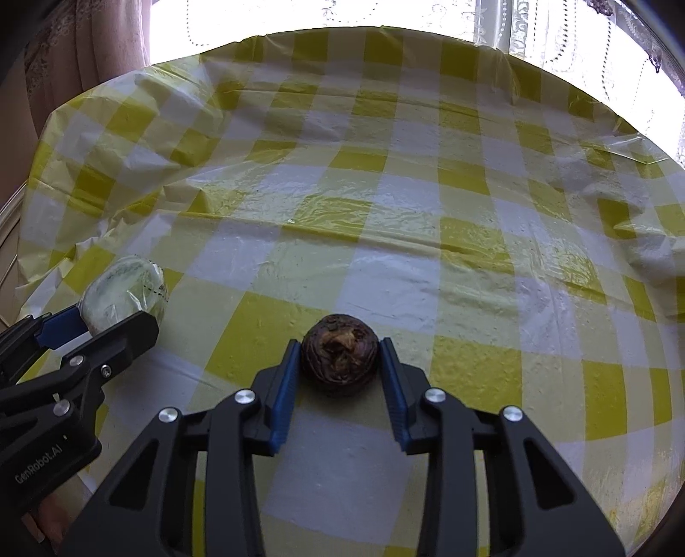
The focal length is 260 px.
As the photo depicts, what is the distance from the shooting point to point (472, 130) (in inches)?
10.38

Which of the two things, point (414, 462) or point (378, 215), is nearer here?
point (414, 462)

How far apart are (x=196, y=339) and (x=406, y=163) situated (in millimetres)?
253

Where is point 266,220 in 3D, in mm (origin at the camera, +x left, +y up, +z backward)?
(59, 49, -198)

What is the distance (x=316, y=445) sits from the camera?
3.98 inches

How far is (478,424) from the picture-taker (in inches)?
2.49

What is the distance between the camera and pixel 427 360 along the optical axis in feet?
0.41

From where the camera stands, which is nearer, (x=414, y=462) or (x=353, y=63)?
(x=414, y=462)

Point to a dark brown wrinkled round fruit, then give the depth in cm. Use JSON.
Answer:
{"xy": [340, 360], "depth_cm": 10.3}

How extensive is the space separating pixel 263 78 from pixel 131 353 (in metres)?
0.41

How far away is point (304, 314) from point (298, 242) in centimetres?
5.9

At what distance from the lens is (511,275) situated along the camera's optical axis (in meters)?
0.16

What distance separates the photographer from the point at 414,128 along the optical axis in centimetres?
27.6

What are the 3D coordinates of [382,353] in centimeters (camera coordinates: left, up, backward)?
(-1.7, -3.0, -10.7)

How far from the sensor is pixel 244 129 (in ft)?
0.98

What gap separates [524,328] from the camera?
0.434 feet

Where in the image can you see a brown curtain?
(86, 52)

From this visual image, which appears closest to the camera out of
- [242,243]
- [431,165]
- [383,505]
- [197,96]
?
[383,505]

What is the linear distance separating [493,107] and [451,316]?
0.33 metres
